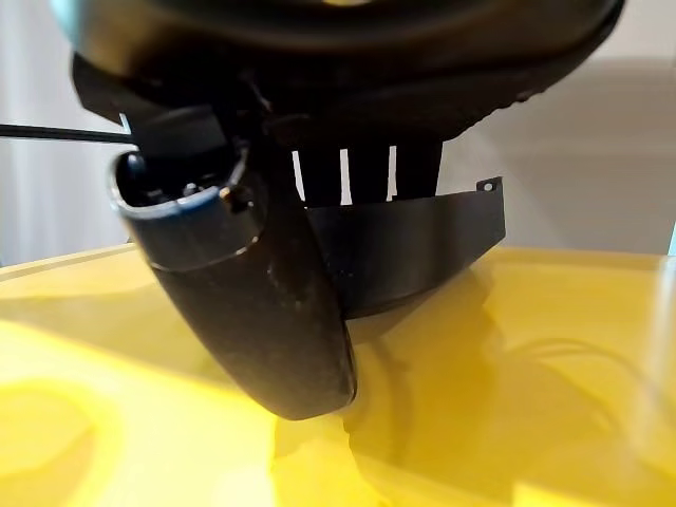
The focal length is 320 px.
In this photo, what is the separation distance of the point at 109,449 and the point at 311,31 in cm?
17.3

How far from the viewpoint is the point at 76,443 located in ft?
0.48

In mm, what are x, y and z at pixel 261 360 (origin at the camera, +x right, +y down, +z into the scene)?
(-18, 23, 75)

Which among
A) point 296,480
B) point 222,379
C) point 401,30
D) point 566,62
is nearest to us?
point 401,30

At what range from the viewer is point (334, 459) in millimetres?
113

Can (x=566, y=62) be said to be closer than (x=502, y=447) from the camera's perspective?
Yes

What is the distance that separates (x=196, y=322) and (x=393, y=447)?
0.330ft

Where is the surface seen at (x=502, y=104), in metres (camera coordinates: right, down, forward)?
(0.037, -0.036, 0.072)

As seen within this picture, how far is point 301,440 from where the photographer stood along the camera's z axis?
11.7 cm

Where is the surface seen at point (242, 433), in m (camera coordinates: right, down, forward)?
(-0.037, 0.066, 0.124)

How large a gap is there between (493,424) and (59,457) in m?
0.19

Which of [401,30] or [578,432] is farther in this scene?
[578,432]

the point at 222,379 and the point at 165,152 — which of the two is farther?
the point at 222,379

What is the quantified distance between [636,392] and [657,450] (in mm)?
48

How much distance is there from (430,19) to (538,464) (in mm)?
153

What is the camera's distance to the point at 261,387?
0.08m

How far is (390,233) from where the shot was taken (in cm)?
9.7

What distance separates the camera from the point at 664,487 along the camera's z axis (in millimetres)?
100

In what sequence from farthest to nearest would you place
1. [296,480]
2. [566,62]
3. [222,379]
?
1. [222,379]
2. [296,480]
3. [566,62]

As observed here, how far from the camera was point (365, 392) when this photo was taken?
0.473 ft

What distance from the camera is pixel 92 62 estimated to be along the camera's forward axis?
0.05 meters

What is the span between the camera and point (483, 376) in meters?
0.15

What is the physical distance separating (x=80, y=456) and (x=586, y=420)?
219mm
